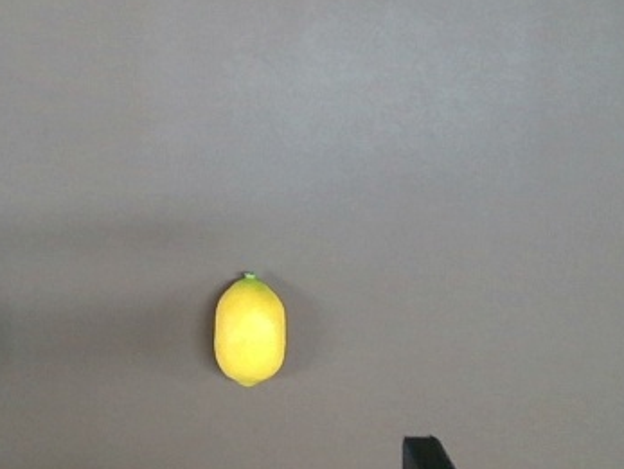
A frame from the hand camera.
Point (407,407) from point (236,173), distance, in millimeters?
My estimate is 257 millimeters.
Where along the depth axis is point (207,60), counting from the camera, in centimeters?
About 58.4 centimeters from the camera.
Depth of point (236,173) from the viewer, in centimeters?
Maybe 59.9 centimeters.
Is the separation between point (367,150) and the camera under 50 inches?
yep
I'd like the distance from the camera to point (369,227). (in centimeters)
Its depth is about 61.5 centimeters.
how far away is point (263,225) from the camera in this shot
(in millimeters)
606 millimeters.
